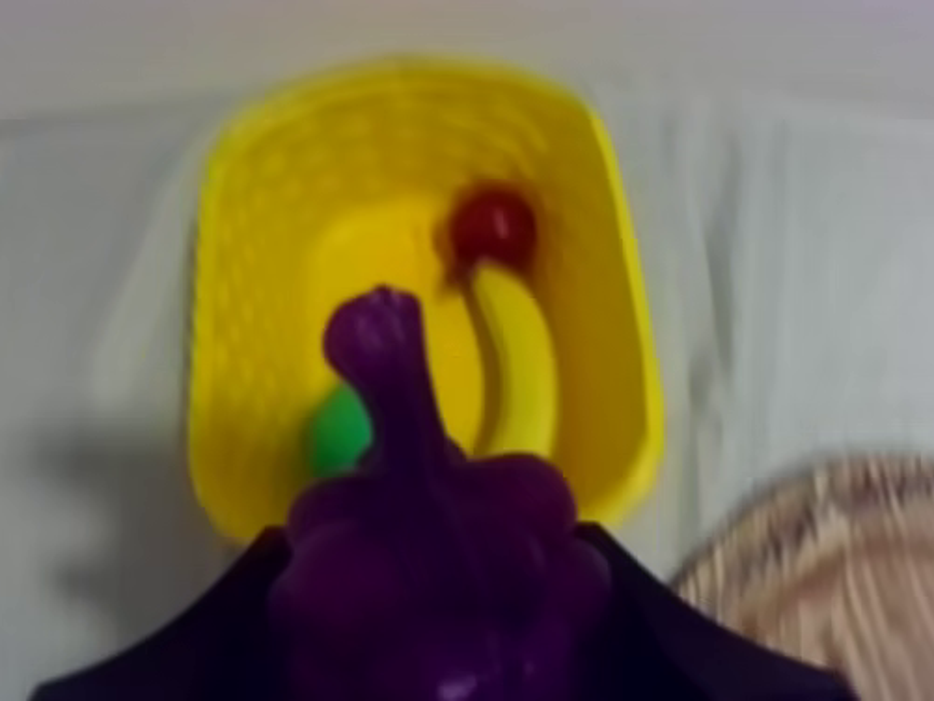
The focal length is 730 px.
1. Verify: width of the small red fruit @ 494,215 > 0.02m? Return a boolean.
True
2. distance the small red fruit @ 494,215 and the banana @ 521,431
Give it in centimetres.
11.9cm
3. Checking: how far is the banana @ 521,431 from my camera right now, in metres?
0.357m
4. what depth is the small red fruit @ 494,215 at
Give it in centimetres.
38.8cm
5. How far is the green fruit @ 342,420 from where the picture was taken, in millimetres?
348mm
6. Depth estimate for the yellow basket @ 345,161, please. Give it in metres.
0.398m
